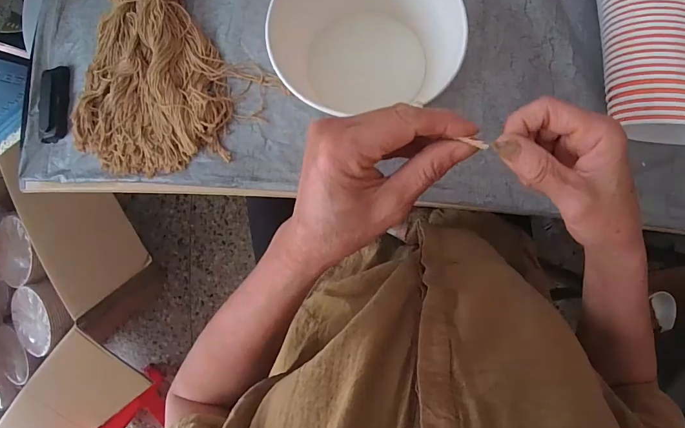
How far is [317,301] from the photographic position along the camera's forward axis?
446 millimetres

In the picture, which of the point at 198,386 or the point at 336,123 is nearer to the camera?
the point at 336,123

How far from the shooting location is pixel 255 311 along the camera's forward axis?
0.967 feet

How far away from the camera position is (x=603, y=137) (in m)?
0.204

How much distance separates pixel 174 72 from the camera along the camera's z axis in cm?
42.4

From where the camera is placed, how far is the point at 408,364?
0.257 m

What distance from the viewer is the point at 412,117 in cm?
21.8

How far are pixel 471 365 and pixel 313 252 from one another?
0.424ft

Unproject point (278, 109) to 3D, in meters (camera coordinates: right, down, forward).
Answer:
(-0.073, -0.120, 0.439)

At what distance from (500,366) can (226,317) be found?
0.698ft

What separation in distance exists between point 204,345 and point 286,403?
109mm

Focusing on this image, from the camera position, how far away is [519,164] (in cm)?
22.5

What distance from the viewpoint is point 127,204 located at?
1149 millimetres

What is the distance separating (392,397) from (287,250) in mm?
122

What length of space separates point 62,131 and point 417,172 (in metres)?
0.516

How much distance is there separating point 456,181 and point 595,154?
229 mm

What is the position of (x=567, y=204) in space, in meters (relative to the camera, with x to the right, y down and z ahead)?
(0.138, -0.008, 0.216)

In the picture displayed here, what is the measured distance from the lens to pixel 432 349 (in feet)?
0.836

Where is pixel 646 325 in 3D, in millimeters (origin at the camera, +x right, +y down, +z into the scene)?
(265, 92, 261)
